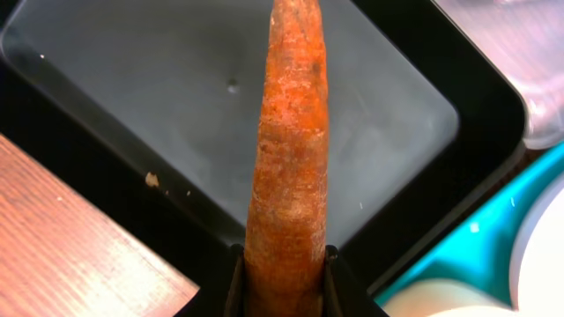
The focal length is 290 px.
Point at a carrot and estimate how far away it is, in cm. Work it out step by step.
Position in the image: (285, 243)
Opposite edges: (256, 157), (327, 160)
Size in pixels = √((327 - 256)² + (160 - 157)²) = 71 px
True size ≈ 2.0 cm
Distance from the camera = focal length · true size / size in pixels = 290 · 2.0 / 71 = 8.2 cm
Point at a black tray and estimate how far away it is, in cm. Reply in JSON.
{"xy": [437, 199], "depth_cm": 16.4}
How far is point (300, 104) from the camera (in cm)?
8.1
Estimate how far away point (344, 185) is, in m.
0.187
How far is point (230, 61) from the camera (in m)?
0.173
